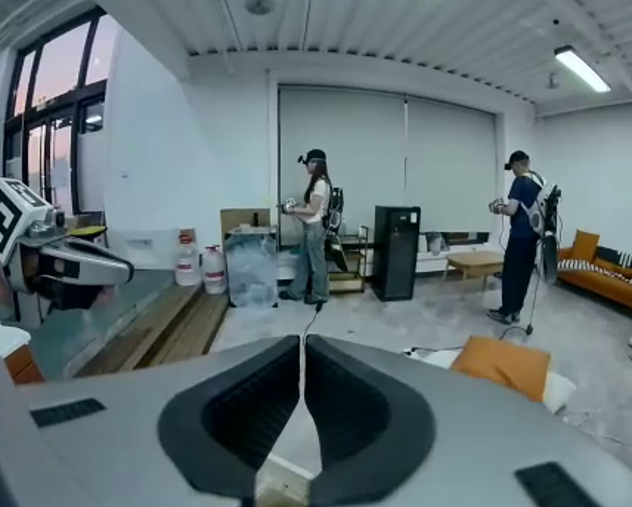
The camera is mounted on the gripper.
Along the camera's viewing axis, the surface at 285,36 is 1.78m out.
The estimated distance from the surface at 120,160 to the surface at 285,36 is 2.58m.
The direct distance between the surface at 235,43 and the surface at 436,192 works out to 3.29m.
The photo places the surface at 101,178 at a depth of 2.43m.
Of the surface at 235,43 and the surface at 406,142, the one nearer the lens is the surface at 235,43.
